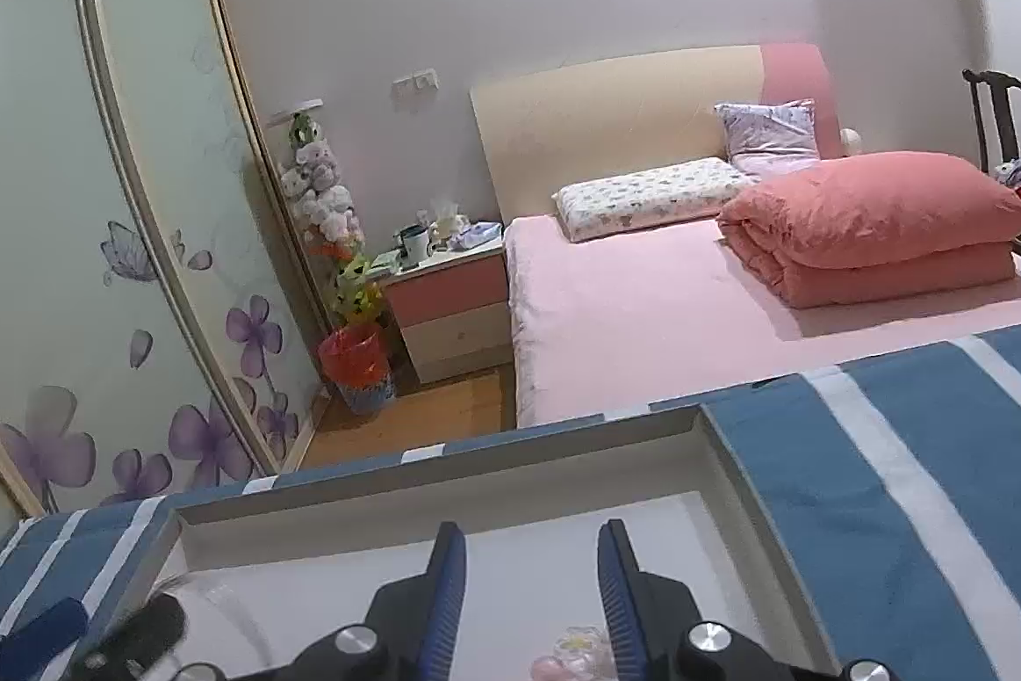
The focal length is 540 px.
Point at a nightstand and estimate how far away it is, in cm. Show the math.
Location: (448, 302)
Edge pixels: (439, 252), (469, 371)
Span in the image = sqrt((469 - 439)^2 + (371 - 252)^2) = 123 px
Actual span ≈ 45.9 cm
Distance from the camera = focal length * actual span / span in the image = 540 * 45.9 / 123 = 201.5 cm
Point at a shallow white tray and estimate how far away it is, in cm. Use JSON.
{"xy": [302, 561], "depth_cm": 27.7}
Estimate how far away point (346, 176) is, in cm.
195.7
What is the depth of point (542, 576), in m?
0.23
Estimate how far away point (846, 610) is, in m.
0.18
